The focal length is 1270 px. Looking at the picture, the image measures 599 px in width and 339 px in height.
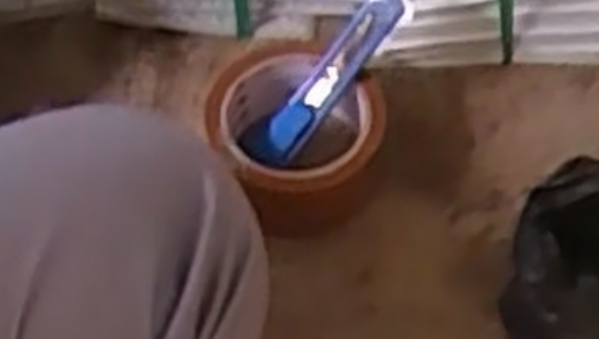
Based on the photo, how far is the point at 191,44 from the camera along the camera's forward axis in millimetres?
779

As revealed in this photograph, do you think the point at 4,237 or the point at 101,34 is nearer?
the point at 4,237

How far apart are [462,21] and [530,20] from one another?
4.0 cm

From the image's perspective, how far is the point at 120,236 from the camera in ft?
1.699

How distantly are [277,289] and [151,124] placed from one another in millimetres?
166

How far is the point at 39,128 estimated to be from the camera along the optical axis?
0.551 metres

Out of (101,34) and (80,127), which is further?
(101,34)

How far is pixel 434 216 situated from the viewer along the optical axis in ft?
2.369

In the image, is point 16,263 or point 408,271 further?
point 408,271

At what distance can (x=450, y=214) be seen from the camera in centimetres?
72.3

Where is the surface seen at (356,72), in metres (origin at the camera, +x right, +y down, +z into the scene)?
(0.032, -0.053, 0.700)

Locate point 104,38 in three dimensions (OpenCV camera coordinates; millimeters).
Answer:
(-117, -79, 790)

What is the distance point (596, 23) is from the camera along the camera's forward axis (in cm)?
74.9

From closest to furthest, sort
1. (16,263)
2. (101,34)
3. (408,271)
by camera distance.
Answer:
(16,263)
(408,271)
(101,34)

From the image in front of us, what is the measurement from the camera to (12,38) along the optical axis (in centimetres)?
79.8

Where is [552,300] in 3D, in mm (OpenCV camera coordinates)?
(115, 60, 573)

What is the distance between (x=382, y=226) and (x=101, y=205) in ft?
0.783

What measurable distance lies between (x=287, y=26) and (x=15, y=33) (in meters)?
0.166

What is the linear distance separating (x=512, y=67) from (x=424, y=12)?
66 millimetres

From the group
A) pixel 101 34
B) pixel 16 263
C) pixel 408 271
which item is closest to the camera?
pixel 16 263

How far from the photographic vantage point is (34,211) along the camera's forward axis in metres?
0.518

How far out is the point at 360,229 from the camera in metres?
0.720

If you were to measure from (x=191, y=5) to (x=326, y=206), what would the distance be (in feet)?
0.473
